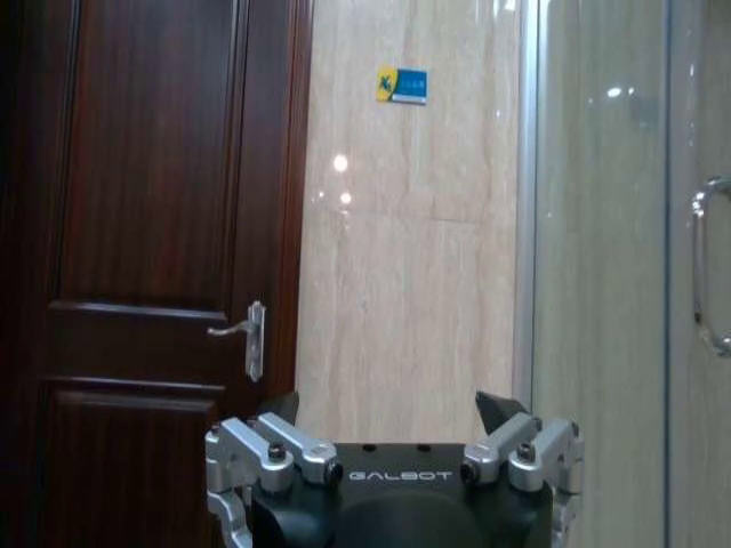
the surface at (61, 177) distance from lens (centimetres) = 93.4
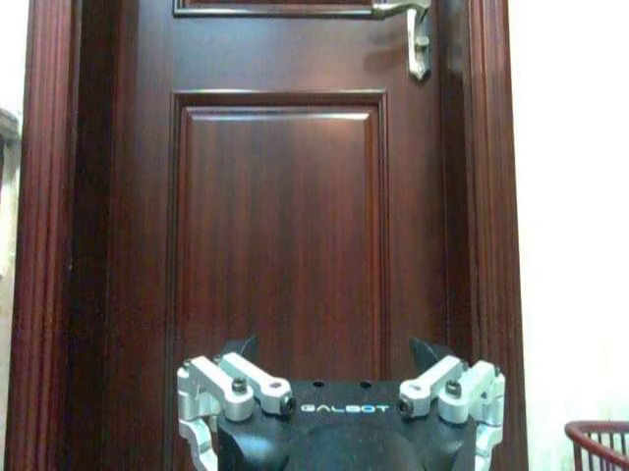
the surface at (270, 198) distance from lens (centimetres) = 65.5
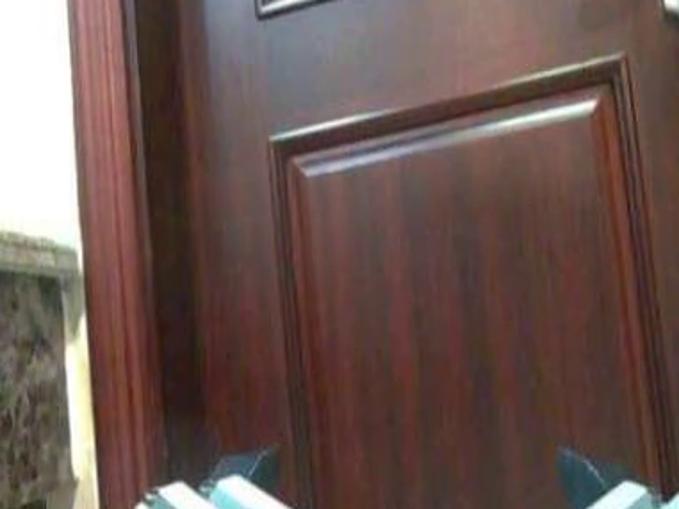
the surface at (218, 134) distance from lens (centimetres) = 78.5
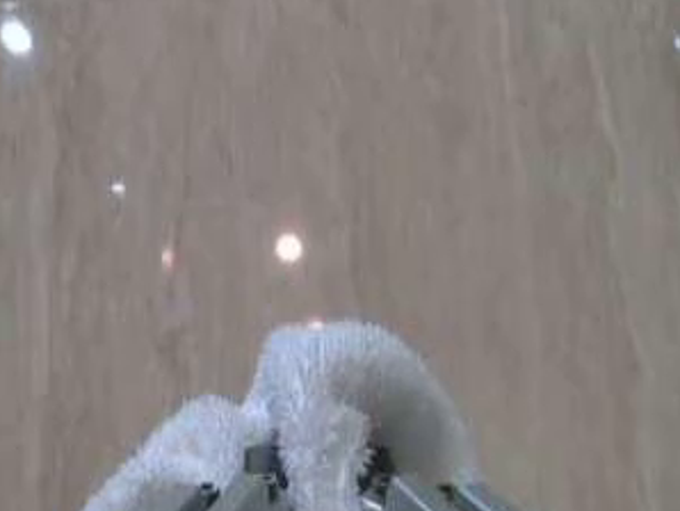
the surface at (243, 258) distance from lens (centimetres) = 37.9
